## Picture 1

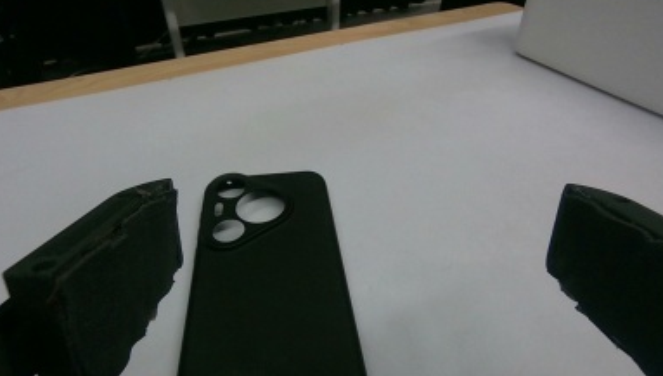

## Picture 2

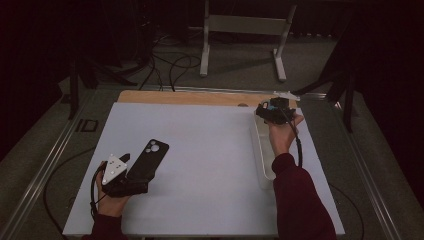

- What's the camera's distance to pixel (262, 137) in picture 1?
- 29.9 cm.
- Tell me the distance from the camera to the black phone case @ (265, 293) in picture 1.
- 18.2 cm.
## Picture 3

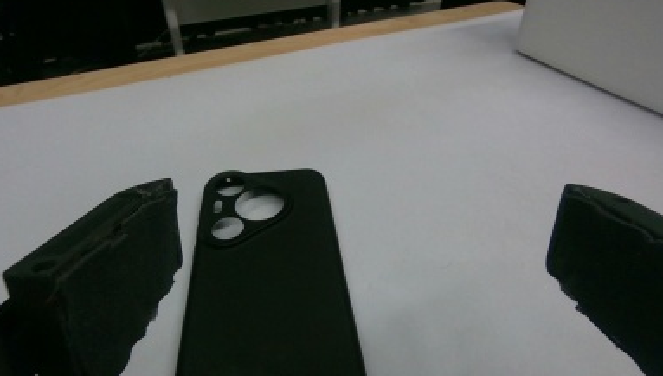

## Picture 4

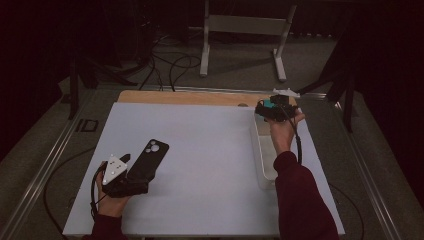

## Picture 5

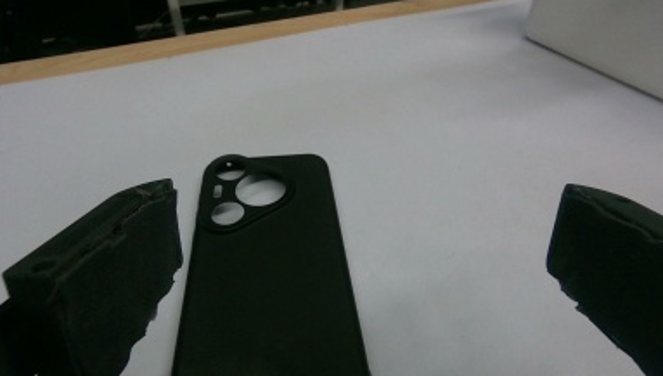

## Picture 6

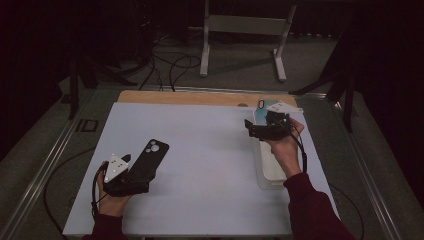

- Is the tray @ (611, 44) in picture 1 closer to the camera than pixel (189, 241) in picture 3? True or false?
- False.
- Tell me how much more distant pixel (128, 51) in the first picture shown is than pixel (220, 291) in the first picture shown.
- 131.9 cm.
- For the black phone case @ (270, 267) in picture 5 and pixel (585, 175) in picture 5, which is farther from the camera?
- Pixel (585, 175) in picture 5.
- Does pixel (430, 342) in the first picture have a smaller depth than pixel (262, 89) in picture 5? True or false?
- True.
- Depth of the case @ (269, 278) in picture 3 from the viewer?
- 18.7 cm.
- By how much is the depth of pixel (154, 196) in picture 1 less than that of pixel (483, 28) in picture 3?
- 41.4 cm.
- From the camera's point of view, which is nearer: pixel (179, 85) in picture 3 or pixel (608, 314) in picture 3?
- Pixel (608, 314) in picture 3.
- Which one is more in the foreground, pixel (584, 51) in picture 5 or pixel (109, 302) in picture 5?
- Pixel (109, 302) in picture 5.
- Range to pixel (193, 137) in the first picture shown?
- 29.6 cm.
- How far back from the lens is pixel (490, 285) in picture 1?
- 20.1 cm.
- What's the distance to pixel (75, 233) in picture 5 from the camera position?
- 6.7 cm.
